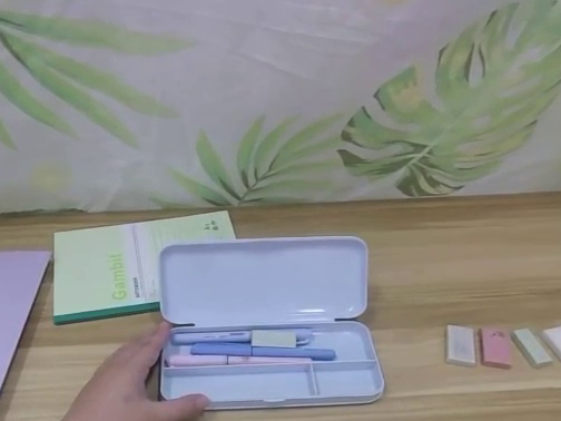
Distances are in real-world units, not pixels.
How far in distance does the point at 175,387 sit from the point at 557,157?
54.4 centimetres

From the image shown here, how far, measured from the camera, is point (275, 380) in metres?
0.477

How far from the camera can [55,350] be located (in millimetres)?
493

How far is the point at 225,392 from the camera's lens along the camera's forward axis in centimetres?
46.0

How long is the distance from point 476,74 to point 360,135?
126mm

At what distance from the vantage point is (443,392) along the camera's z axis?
0.496 m

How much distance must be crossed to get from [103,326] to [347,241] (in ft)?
0.858

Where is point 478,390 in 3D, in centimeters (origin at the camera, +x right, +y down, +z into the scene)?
(18.2, 18.5, 49.8)

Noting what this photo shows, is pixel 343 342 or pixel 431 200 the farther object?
pixel 431 200

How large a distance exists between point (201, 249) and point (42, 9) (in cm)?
26.7

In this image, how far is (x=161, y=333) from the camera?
1.594 feet

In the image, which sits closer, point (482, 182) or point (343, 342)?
point (343, 342)

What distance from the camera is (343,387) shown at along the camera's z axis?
48.2 cm

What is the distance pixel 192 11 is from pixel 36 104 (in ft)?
0.594

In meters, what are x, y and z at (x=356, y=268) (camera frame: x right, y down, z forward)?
(0.074, 0.064, 0.536)

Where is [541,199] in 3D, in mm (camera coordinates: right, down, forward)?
(335, -12, 748)

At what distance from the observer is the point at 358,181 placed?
68.0 centimetres

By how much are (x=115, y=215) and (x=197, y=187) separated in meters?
0.107

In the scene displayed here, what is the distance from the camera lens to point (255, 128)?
58.6 centimetres

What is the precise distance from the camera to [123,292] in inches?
21.72
